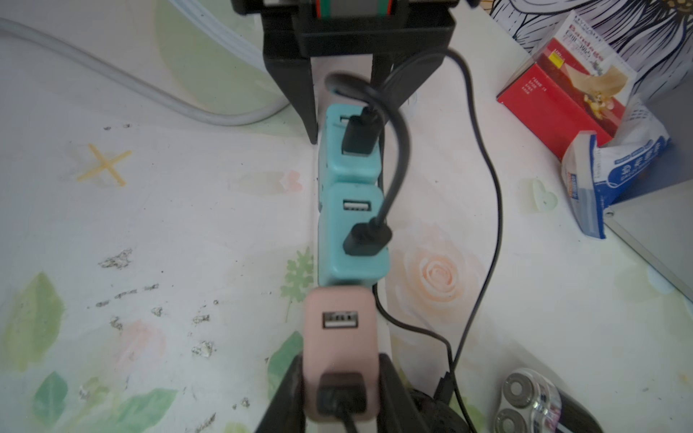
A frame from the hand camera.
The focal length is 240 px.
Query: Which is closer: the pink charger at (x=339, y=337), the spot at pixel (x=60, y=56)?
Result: the pink charger at (x=339, y=337)
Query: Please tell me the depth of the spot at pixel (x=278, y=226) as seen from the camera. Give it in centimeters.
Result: 16.9 cm
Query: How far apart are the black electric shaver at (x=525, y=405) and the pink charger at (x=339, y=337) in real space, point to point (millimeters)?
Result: 166 mm
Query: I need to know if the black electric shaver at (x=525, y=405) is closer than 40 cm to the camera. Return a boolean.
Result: true
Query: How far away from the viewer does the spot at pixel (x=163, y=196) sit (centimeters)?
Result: 15.5 cm
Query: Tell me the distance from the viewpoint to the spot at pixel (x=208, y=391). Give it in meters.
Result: 0.136 m
